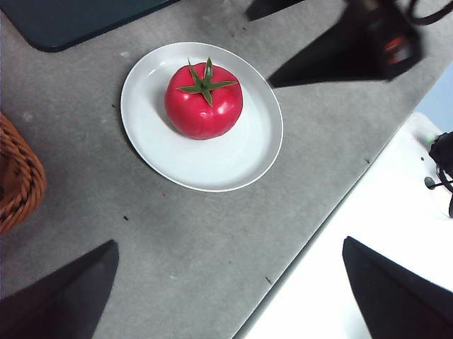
For the tomato, the width is 76 mm.
